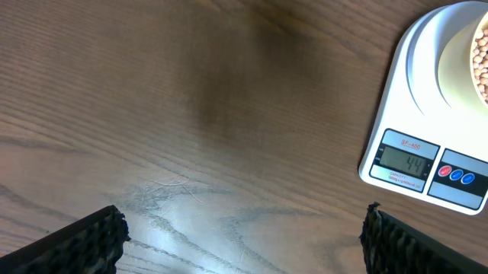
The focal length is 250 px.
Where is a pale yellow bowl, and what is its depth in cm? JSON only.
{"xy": [458, 84], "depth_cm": 22.7}
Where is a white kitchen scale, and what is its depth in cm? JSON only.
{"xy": [425, 158], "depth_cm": 26.6}
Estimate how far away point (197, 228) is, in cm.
25.7
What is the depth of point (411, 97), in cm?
26.0
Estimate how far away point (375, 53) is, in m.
0.28
